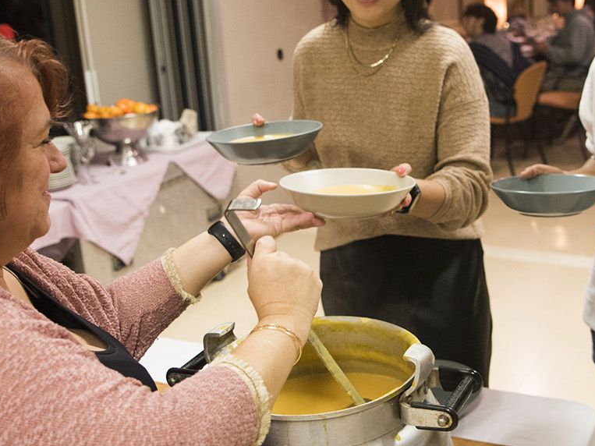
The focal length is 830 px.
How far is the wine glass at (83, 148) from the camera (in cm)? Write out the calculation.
Endpoints: (72, 122), (81, 176)
Actual span ~ 21.9 cm
Span in pixels = sqrt((81 - 72)**2 + (176 - 122)**2) = 55 px
Distance = focal length * actual span / span in pixels = 830 * 21.9 / 55 = 330.5 cm
